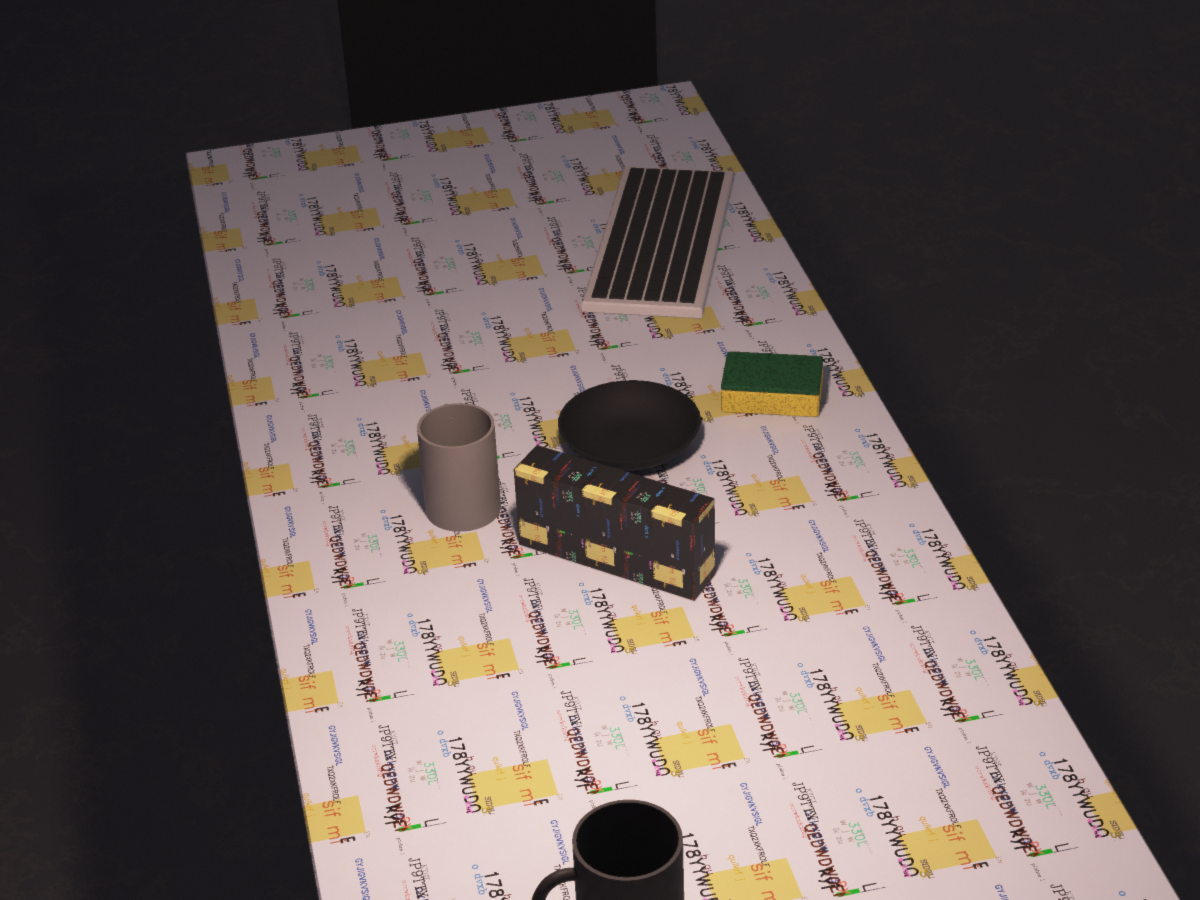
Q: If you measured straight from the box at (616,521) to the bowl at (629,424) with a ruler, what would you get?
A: ~0.24 meters.
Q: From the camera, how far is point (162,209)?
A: ~4.12 meters.
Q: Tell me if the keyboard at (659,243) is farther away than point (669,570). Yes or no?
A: Yes.
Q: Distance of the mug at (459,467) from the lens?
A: ~2.07 meters.
